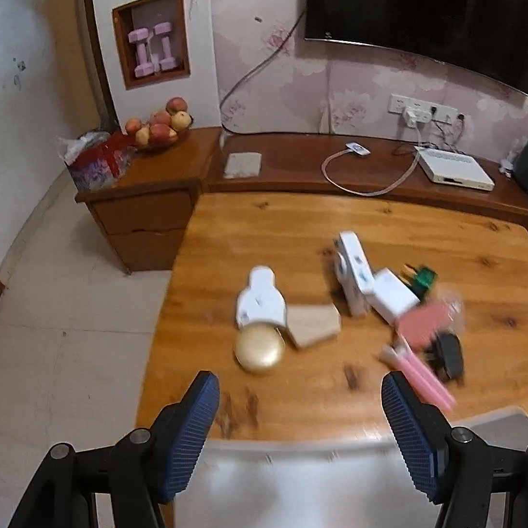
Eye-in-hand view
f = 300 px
<question>Quick check: width of the gold compact at (259, 351) in centimeters?</question>
<answer>Approx. 5.5 cm</answer>
<question>i need the depth for the wooden table at (491, 267)
(in centimeters)</question>
<answer>Approx. 41.7 cm</answer>
<question>Which one is farther, camera-wise: the white bin at (345, 455) or the black charger at (448, 356)?</question>
<answer>The black charger</answer>
<question>Give me the width of the beige box at (314, 326), please. (in centimeters)</question>
<answer>Approx. 5.9 cm</answer>
<question>Of the pink comb at (423, 380) and the white adapter at (394, 296), which has the smaller depth?</question>
<answer>The pink comb</answer>
